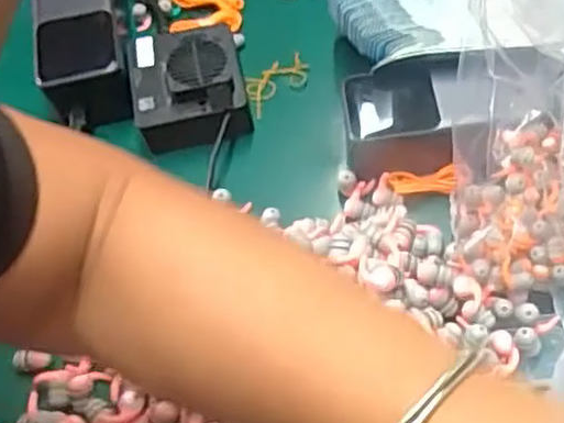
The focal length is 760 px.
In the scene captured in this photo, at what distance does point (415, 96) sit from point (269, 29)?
5.90 inches

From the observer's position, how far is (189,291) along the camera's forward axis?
10.13 inches

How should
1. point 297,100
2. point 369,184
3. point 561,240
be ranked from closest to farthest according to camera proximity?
1. point 561,240
2. point 369,184
3. point 297,100

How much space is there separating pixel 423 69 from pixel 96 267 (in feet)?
0.883

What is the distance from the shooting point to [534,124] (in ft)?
1.425

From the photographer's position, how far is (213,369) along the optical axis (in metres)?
0.255

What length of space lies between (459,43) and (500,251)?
0.135 meters

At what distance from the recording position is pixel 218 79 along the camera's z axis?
494 mm

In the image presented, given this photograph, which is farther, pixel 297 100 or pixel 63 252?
pixel 297 100

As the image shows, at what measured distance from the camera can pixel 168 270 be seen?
0.260 meters

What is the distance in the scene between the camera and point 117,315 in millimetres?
272

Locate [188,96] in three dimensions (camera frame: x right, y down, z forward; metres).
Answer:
(-0.058, -0.075, 0.505)

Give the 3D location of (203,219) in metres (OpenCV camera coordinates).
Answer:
(-0.026, 0.002, 0.277)

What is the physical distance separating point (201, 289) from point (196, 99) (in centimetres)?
26.8

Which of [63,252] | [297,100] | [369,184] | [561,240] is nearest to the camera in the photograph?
[63,252]

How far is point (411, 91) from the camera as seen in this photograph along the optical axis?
1.565 feet

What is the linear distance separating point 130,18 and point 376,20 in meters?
0.208

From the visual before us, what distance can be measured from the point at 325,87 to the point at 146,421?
253mm

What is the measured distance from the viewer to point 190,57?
50.6cm

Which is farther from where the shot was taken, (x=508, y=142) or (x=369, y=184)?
(x=369, y=184)

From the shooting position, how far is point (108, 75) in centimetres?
52.5

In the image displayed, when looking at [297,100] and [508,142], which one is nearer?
[508,142]

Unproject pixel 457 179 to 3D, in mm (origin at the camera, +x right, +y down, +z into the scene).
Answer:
(112, -20, 476)
